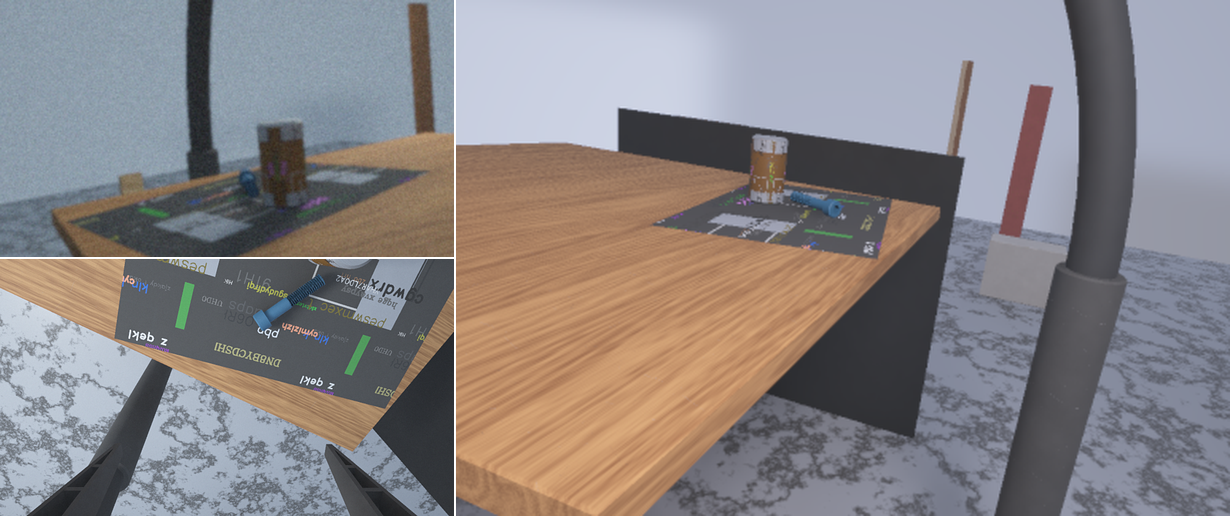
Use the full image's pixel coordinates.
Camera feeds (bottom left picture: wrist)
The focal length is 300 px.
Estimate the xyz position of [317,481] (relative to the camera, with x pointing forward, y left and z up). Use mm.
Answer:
(1631, -494, -512)

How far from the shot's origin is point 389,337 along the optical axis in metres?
0.52

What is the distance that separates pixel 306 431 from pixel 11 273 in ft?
4.35

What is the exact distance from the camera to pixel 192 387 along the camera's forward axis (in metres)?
1.37

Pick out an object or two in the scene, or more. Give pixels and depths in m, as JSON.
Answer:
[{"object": "bolt", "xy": [287, 303], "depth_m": 0.467}]

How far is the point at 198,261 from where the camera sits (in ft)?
1.51

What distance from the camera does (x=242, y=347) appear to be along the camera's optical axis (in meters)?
0.52

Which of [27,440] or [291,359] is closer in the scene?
[291,359]

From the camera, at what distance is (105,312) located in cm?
48.9

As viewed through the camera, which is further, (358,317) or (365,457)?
(365,457)

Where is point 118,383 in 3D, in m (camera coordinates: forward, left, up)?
(1.353, 0.490, 0.018)

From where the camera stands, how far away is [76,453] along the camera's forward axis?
1505 mm

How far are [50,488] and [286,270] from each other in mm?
1686

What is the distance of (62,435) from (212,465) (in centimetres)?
75.1

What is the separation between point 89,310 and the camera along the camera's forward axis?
488 mm

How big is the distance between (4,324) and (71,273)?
3.354 feet

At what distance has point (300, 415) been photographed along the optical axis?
582 mm

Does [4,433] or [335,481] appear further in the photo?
[335,481]
